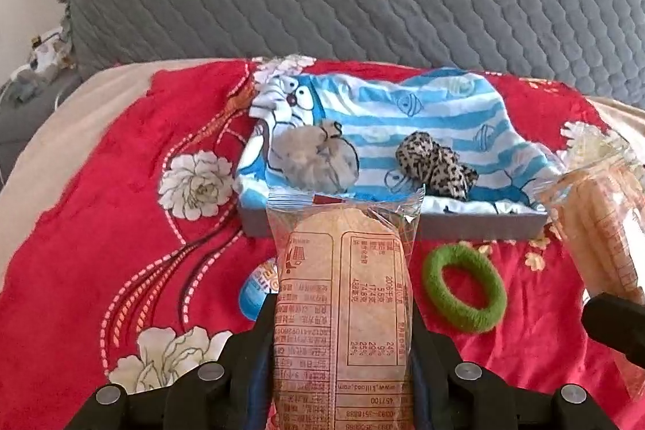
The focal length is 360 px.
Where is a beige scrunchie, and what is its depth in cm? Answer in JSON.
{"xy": [315, 158], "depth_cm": 35.9}
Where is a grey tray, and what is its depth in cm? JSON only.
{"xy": [464, 224], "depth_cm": 31.5}
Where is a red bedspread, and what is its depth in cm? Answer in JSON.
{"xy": [80, 232], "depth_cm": 28.9}
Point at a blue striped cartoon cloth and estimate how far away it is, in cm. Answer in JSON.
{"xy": [441, 112], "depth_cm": 44.9}
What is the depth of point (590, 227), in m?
0.104
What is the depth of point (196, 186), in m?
0.362
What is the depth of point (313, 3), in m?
0.577
